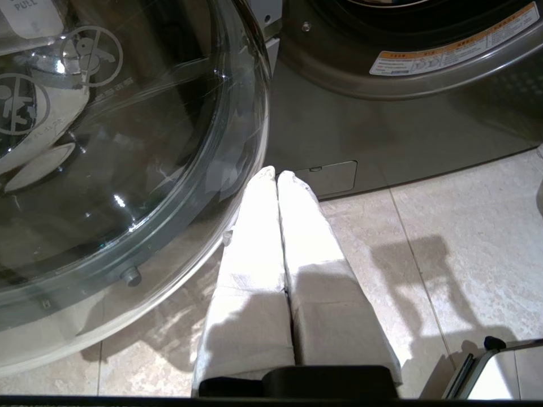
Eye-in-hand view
the surface at (515, 207) depth value = 31.1 inches
deeper object, the surface at (172, 381) vs the surface at (498, 27) = The surface at (172, 381)
distance from camera to the surface at (503, 35) = 22.6 inches
